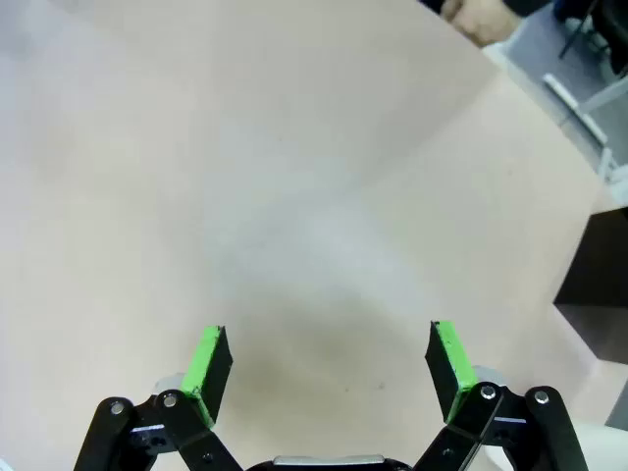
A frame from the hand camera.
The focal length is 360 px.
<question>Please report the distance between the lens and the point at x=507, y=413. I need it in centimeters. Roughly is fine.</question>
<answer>I'd estimate 8 cm.</answer>
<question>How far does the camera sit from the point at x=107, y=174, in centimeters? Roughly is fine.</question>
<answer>Depth: 23 cm.</answer>
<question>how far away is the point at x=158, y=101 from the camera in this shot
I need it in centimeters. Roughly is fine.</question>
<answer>It's 24 cm away.</answer>
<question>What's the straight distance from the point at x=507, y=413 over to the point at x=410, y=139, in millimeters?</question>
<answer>They're about 226 mm apart.</answer>
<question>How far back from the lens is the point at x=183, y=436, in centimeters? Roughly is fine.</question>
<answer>Maybe 8 cm.</answer>
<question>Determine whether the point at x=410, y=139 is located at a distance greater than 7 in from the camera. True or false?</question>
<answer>true</answer>
